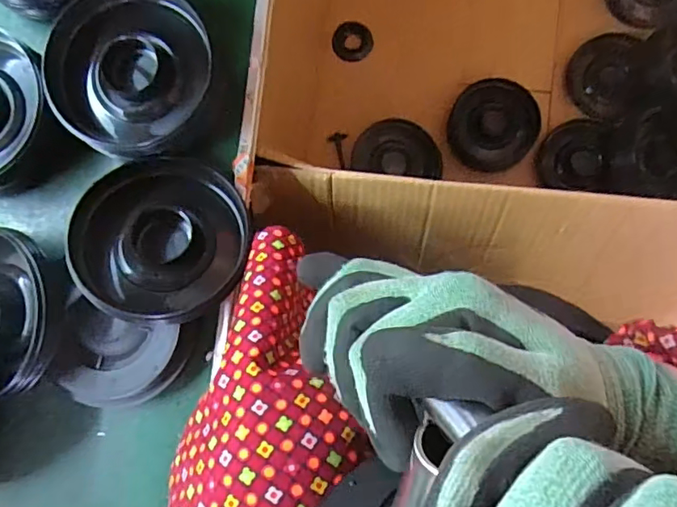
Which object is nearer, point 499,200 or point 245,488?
point 245,488

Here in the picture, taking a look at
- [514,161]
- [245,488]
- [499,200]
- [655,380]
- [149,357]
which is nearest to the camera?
[655,380]

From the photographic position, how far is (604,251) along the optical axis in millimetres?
517

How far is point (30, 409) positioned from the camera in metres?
0.41

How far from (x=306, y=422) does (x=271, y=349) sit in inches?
1.96

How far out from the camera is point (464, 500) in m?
0.14

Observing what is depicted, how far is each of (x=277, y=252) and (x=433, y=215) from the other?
16.9 cm

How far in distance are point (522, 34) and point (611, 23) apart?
4.91 inches

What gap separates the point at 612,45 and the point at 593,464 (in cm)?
83.1

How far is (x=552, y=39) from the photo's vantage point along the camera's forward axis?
2.708ft

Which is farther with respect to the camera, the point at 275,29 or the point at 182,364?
the point at 275,29

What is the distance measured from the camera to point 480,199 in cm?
45.2

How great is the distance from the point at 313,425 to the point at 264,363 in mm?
45

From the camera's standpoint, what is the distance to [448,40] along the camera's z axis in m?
0.86

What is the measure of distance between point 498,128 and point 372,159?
18.5 centimetres

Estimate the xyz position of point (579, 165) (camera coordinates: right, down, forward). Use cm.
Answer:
(35.2, -12.9, 79.0)

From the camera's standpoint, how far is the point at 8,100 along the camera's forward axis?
0.41 m

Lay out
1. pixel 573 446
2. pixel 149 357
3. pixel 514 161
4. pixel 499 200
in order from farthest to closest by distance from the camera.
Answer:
pixel 514 161 → pixel 499 200 → pixel 149 357 → pixel 573 446

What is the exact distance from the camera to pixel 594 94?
792 mm

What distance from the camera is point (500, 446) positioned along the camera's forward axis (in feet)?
0.47

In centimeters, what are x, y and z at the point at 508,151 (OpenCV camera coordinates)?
(24.5, -14.7, 78.1)

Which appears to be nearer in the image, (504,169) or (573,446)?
(573,446)

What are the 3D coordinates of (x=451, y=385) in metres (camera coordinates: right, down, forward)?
(0.037, 0.044, 0.180)
